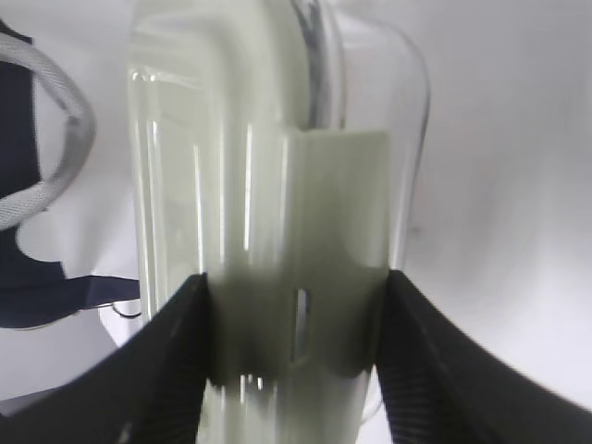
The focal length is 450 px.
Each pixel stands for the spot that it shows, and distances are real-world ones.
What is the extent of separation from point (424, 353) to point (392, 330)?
17 mm

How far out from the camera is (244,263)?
101 millimetres

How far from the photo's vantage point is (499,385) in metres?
0.069

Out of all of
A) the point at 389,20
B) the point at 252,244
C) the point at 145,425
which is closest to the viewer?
the point at 145,425

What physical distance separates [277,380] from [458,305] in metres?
0.100

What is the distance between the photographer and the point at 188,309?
0.310 ft

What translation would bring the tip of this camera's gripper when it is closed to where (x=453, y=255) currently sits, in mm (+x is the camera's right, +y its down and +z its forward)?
(62, -6, 55)

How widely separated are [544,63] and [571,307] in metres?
0.076

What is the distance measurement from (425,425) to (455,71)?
0.133 metres

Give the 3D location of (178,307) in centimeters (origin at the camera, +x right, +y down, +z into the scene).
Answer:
(-2.5, 2.2, 9.6)

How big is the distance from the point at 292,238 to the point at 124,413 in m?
0.043

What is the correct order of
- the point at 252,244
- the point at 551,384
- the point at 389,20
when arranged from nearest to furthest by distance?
the point at 252,244 → the point at 551,384 → the point at 389,20

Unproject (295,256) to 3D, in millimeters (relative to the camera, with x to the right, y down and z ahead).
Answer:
(-1, 11, 92)

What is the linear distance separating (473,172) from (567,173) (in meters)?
0.033

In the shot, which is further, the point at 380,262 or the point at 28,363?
the point at 28,363

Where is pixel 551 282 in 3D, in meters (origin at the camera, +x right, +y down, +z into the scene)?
(0.081, 0.025, 0.146)

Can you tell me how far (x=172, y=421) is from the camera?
0.076 meters

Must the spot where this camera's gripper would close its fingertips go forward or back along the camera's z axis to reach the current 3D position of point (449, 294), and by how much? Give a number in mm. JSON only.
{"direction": "forward", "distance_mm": 59}

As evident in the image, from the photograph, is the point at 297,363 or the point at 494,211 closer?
the point at 297,363

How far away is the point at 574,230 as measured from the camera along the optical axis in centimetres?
13.9

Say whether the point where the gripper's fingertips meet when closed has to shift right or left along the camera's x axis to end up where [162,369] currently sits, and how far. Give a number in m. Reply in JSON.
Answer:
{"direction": "left", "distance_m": 0.021}

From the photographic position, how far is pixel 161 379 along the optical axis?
7.2 centimetres

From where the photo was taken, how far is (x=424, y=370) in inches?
3.03

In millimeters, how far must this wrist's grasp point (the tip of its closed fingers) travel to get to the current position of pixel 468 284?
83

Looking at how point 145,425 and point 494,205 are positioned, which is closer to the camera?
point 145,425

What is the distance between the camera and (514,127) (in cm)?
15.2

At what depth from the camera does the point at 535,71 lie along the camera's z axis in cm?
14.5
